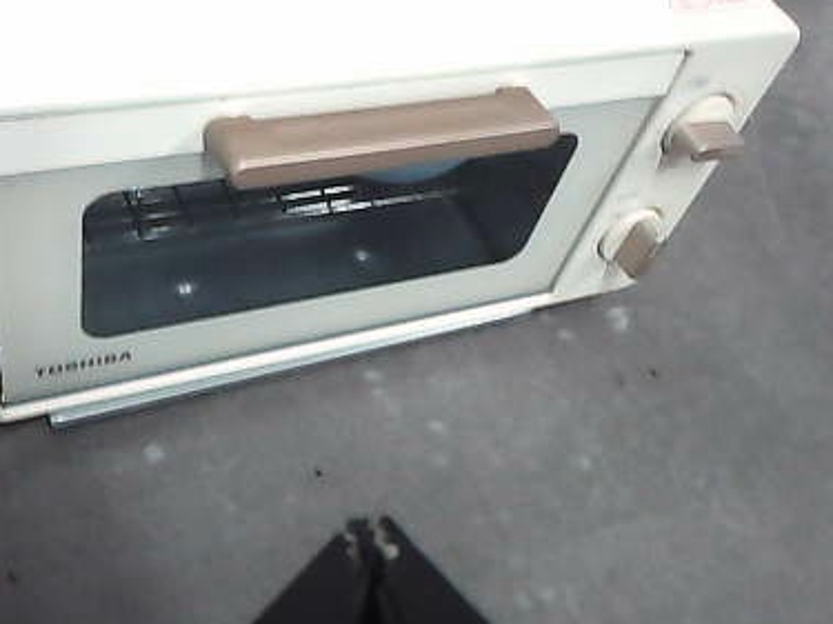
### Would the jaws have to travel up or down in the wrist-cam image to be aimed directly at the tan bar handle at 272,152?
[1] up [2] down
[1] up

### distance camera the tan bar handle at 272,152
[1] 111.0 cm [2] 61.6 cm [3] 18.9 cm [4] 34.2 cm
[4] 34.2 cm

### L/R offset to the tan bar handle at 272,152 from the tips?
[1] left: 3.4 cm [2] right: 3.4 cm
[1] left: 3.4 cm

